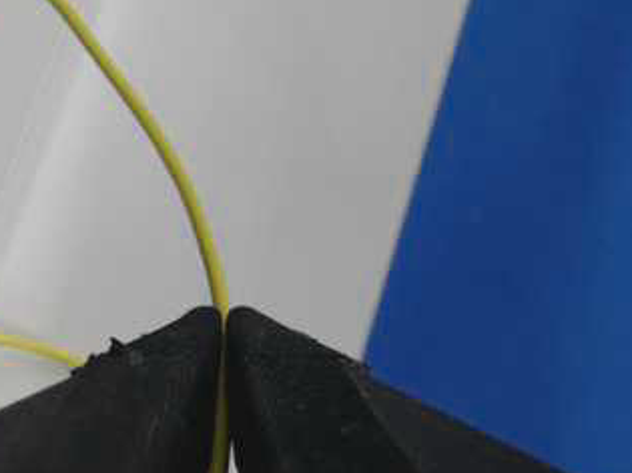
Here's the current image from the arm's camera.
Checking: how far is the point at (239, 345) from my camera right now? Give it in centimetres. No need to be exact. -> 14 cm
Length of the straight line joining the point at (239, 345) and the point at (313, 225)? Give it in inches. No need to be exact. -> 6 in
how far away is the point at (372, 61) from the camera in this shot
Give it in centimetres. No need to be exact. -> 30 cm
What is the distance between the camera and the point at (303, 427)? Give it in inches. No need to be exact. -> 4 in
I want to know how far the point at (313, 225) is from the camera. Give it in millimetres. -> 290 mm
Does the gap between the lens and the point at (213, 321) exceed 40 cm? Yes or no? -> No
